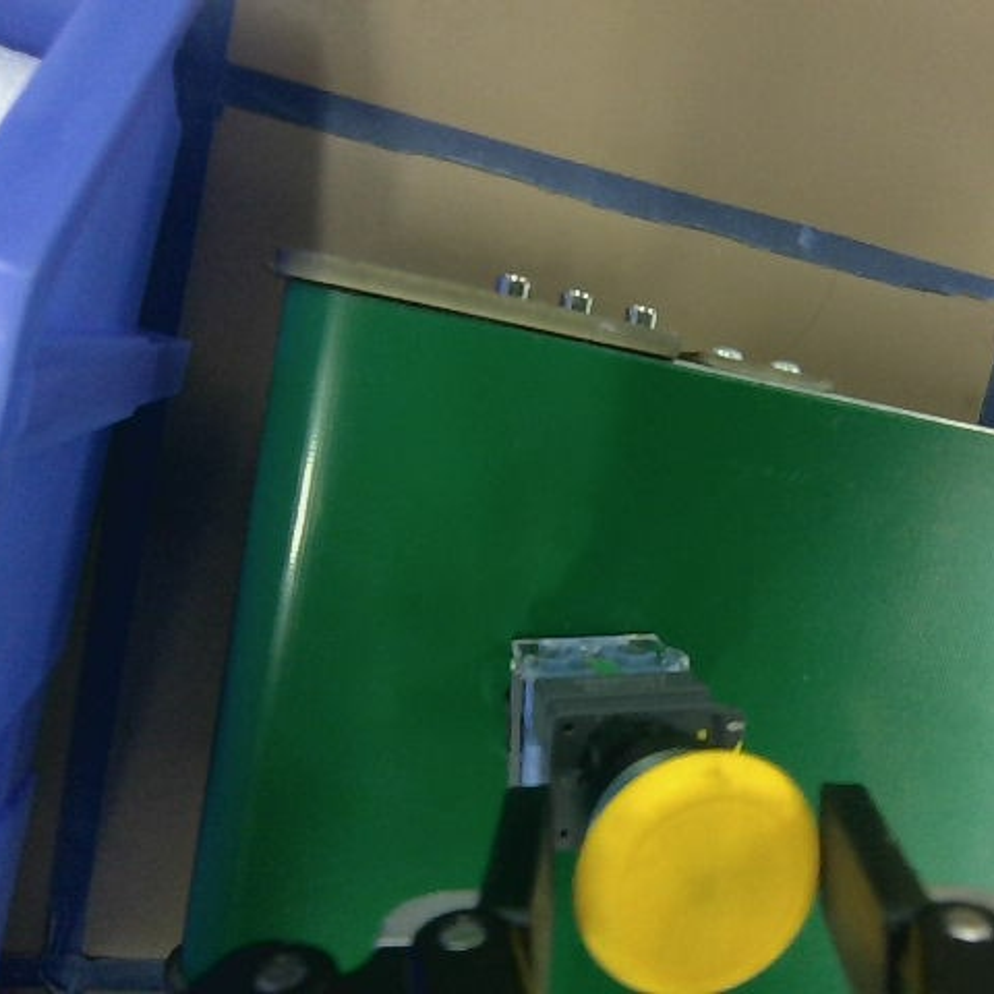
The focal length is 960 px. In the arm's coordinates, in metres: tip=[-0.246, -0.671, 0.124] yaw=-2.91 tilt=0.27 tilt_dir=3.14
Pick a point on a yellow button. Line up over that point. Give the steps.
Yellow button: at (694, 889)
Going straight down, the gripper lands at: (684, 844)
Offset right in the picture ≈ -0.006 m
Offset up in the picture ≈ 0.005 m, after correcting for the viewing angle (in raw pixels, the point is below the landing spot)
Picture right, in the arm's axes = (cos(yaw), sin(yaw)) = (cos(-2.91), sin(-2.91)) = (-0.973, -0.230)
Picture up, in the arm's axes = (-sin(yaw), cos(yaw)) = (0.230, -0.973)
Move = offset right · picture right + offset up · picture up = -0.006 · (-0.973, -0.230) + 0.005 · (0.230, -0.973) = (0.007, -0.003) m
New position = tip + move = (-0.246, -0.671) + (0.007, -0.003) = (-0.239, -0.674) m
Distance to move = √(0.007² + (-0.003)²) = 0.008 m
Lined up already (within 0.02 m)? 0.008 < 0.02, so yes
